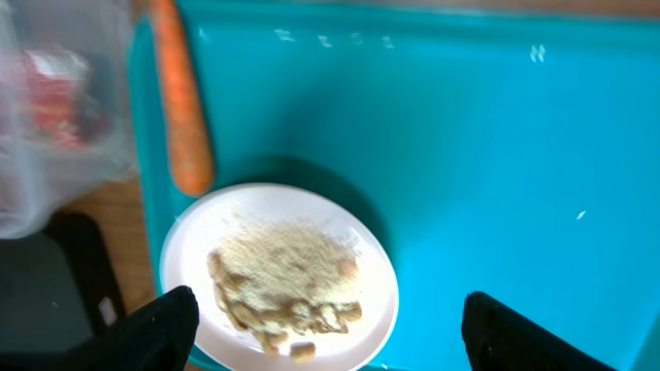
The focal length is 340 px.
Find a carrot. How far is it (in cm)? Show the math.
Position in the image: (189, 145)
Endpoints: (162, 99), (198, 94)
Span in pixels = √((198 - 162)² + (99 - 94)²) = 36 px
Actual span ≈ 2.3 cm
Depth = focal length × actual span / span in pixels = 340 × 2.3 / 36 = 21.7 cm
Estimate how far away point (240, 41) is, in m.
0.22
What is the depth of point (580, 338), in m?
0.27
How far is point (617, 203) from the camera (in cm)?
22.9
